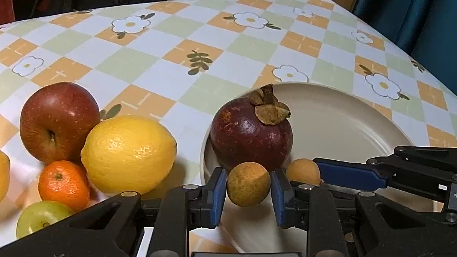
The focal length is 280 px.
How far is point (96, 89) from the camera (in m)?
0.234
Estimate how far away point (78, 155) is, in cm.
15.7
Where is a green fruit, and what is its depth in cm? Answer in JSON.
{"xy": [40, 217], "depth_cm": 10.5}
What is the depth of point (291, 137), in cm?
18.3
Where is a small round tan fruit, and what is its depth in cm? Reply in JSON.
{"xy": [248, 182], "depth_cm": 13.3}
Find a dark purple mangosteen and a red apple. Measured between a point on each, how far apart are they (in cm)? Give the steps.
Dark purple mangosteen: at (252, 134), depth: about 17.0 cm
Red apple: at (59, 121), depth: about 14.6 cm
Difference in the image plane: about 12.0 cm
Depth difference = 17.0 - 14.6 = 2.4 cm
Total distance = sqrt(difference in the image plane^2 + depth difference^2) = sqrt(12.0^2 + 2.4^2) = 12.2 cm
